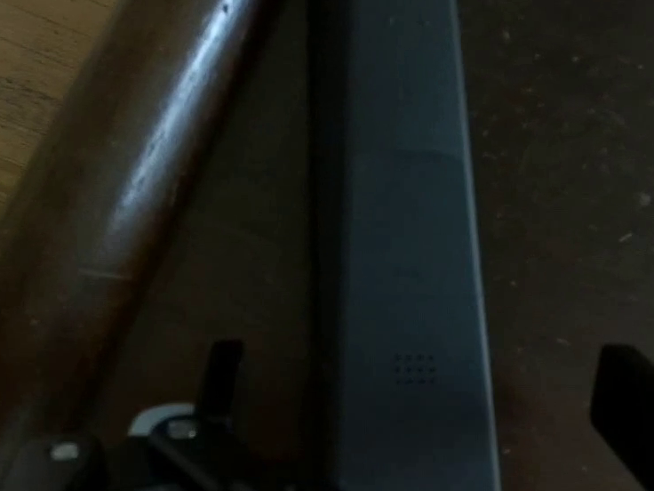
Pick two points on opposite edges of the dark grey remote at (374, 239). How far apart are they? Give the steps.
Real size ≈ 4.4 cm
Edges: (312, 244), (477, 231)
Size in pixels = √((477 - 312)² + (244 - 231)²) = 166 px
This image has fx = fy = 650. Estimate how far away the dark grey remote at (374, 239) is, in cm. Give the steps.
Depth = focal length · real size / size in pixels = 650 · 4.4 / 166 = 17.2 cm
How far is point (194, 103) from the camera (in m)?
0.180
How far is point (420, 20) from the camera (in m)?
0.179
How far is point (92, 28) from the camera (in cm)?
90.4
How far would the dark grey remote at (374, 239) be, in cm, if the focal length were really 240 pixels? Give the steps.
Depth = focal length · real size / size in pixels = 240 · 4.4 / 166 = 6.4 cm
